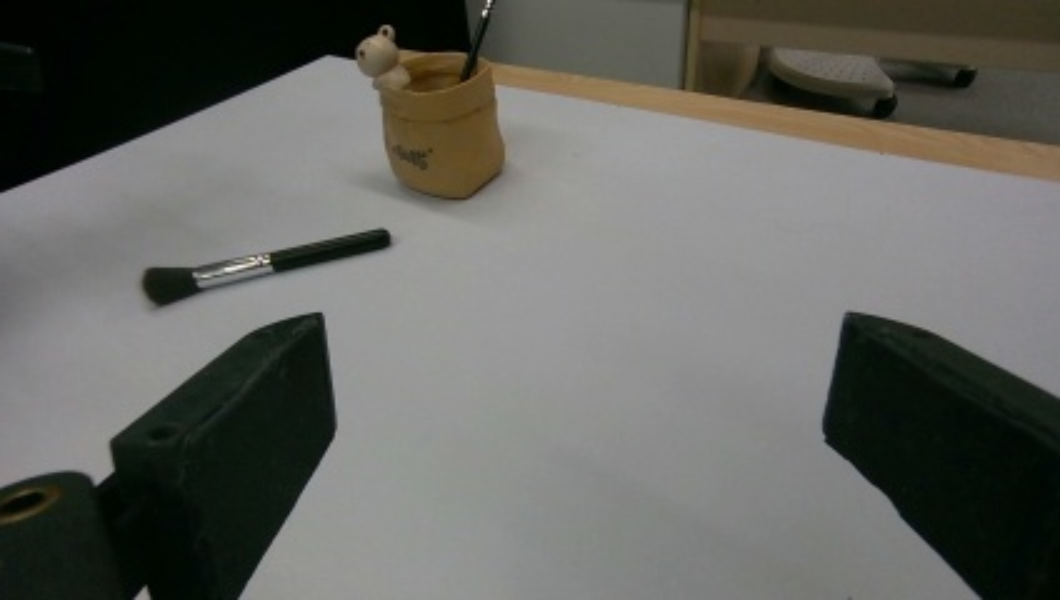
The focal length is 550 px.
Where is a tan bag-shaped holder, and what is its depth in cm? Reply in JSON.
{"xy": [443, 141], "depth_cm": 34.9}
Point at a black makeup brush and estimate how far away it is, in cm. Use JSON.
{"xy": [171, 281], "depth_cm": 32.2}
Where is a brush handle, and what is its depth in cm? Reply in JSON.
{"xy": [343, 246], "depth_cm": 33.8}
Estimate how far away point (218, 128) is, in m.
0.53
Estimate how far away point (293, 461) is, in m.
0.08
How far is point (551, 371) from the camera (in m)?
0.25
